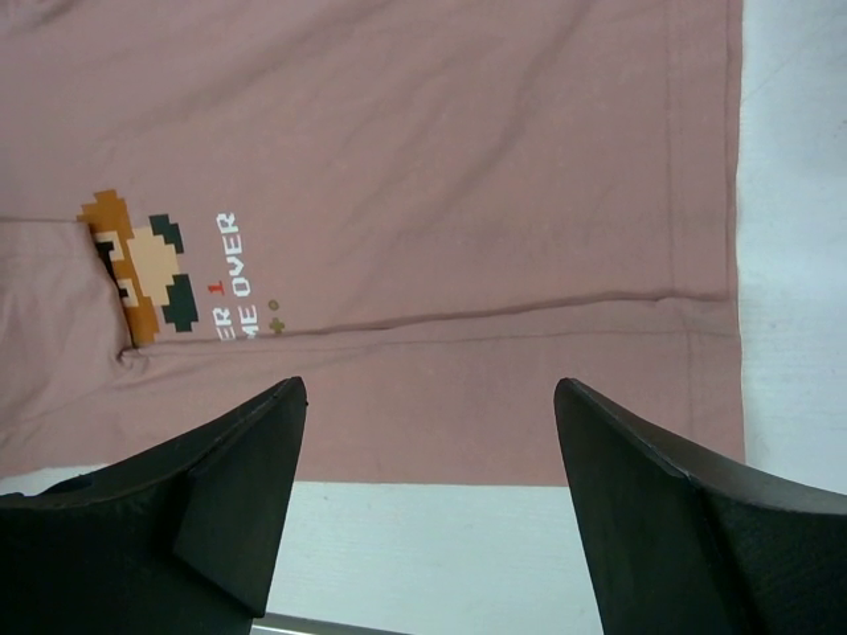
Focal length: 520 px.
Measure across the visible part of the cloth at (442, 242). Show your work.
Physical size ≈ 41.0 cm
Endpoints: (91, 242), (732, 242)
Size in the image = 732 − 91 = 641 px
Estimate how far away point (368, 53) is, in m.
0.29
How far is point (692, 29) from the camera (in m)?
0.25
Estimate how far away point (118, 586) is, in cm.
6.3
